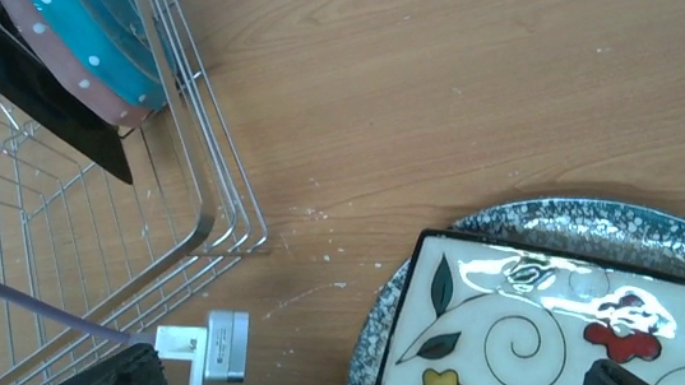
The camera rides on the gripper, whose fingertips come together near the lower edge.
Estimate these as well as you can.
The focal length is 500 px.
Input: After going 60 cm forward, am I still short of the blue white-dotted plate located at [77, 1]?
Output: Nope.
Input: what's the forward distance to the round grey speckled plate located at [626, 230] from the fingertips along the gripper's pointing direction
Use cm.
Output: 18.4 cm.
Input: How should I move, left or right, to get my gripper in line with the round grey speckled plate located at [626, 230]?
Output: Right.
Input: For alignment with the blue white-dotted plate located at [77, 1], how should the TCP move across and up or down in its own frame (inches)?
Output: 8.6 in left, then 1.4 in up.
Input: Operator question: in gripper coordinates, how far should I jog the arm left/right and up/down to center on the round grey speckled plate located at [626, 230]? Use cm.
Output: 14.7 cm right, then 7.7 cm down.
